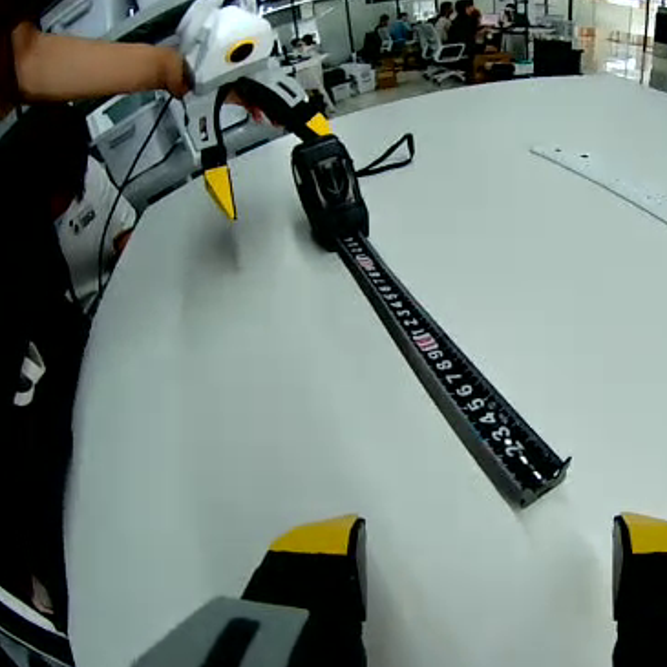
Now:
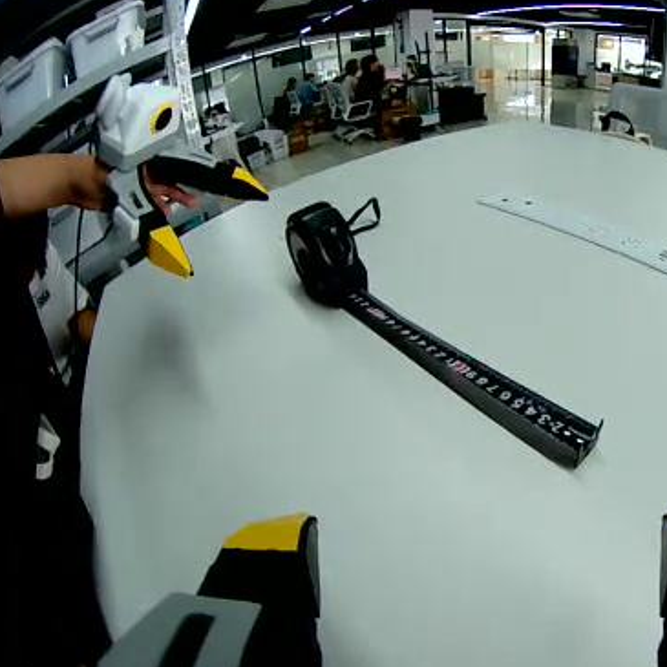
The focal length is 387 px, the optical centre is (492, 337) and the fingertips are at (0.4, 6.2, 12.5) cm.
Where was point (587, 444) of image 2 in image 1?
[546, 482]
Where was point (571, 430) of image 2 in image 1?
[529, 457]
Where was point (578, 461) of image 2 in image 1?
[528, 501]
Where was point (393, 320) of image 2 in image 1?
[379, 273]
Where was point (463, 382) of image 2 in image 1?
[422, 363]
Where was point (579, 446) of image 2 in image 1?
[532, 484]
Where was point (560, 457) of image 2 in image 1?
[508, 491]
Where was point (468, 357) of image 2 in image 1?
[439, 330]
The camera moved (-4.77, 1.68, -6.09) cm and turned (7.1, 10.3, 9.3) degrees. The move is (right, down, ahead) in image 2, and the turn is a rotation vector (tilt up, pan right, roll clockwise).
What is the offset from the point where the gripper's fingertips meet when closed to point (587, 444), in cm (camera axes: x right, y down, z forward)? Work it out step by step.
Same point in image 1: (546, 482)
Lens distortion: small
With the camera's turn undone = (546, 482) rotated by (-7.1, -10.3, -9.3) degrees = (505, 531)
Parallax in y = 531 - 444 = 87 px
Pixels from centre = 531 - 337 = 194 px
Depth = (focal length * move down - pixels from centre * move ahead) / parallax = (387 * 1.68 - 194 * (-6.09)) / 87 = (650.16 - (-1181.46)) / 87 = 1831.62 / 87 = 21.1 cm
Right of the camera: about 5.4 cm
Down from the camera: about 6.1 cm
From the fingertips = (right, down, depth) - fingertips = (5.4, 6.1, 21.1) - (0.4, 6.2, 12.5) = (5.0, -0.1, 8.6) cm
Between the fingers? no
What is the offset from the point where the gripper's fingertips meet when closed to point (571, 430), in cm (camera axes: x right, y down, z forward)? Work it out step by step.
Same point in image 1: (529, 457)
Lens distortion: small
With the camera's turn undone = (529, 457) rotated by (-7.1, -10.3, -9.3) degrees = (483, 509)
Parallax in x = 483 - 571 = -88 px
Pixels from centre = 483 - 492 = -9 px
Depth = (focal length * move right - pixels from centre * move ahead) / parallax = (387 * (-4.77) - (-9) * (-6.09)) / (-88) = (-1845.99 - 54.81) / (-88) = -1900.8 / (-88) = 21.6 cm
Right of the camera: about 4.5 cm
Down from the camera: about 5.4 cm
From the fingertips = (right, down, depth) - fingertips = (4.5, 5.4, 21.6) - (0.4, 6.2, 12.5) = (4.1, -0.8, 9.1) cm
Between the fingers? no
